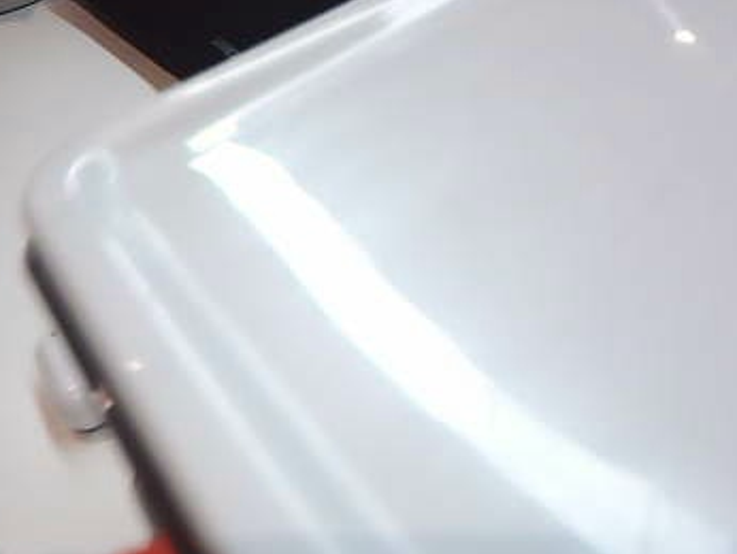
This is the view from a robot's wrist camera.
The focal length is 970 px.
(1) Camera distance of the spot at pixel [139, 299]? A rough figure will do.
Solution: Around 5 inches.
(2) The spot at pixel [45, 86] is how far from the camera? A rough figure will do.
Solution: Somewhere near 25 inches.
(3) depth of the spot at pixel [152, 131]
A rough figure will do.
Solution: The depth is 6 inches.
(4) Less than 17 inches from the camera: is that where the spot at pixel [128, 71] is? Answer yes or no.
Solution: no
